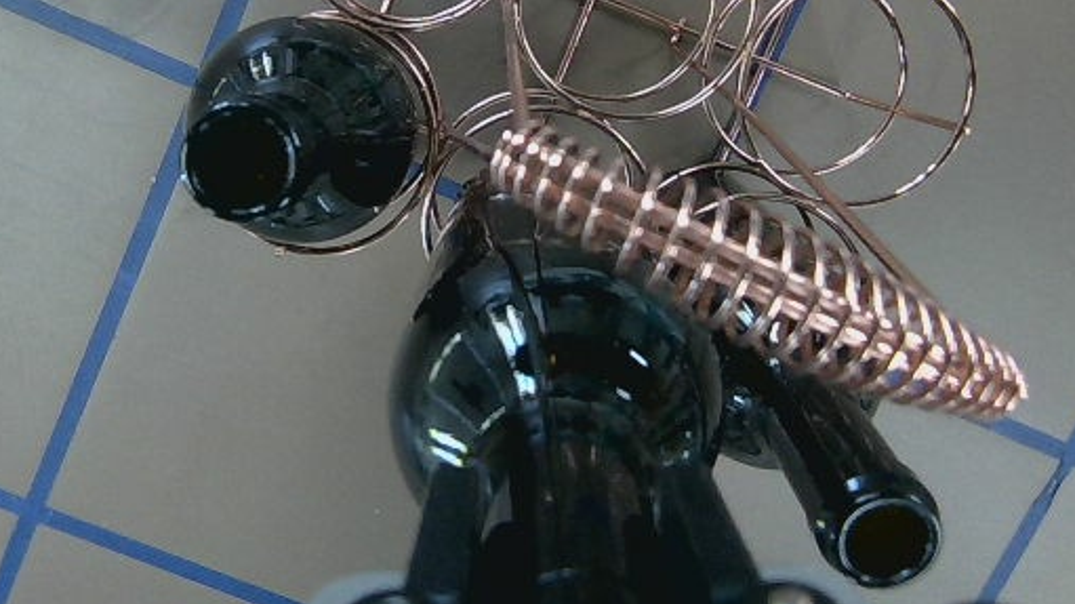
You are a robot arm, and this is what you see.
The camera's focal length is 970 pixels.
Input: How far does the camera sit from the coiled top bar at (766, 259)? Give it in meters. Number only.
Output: 0.157
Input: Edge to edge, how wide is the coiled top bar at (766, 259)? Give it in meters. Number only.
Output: 0.021
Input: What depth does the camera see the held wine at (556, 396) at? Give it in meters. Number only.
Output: 0.171
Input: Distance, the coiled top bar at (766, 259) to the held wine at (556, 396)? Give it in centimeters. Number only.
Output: 4.4
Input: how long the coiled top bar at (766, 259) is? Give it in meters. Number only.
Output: 0.097
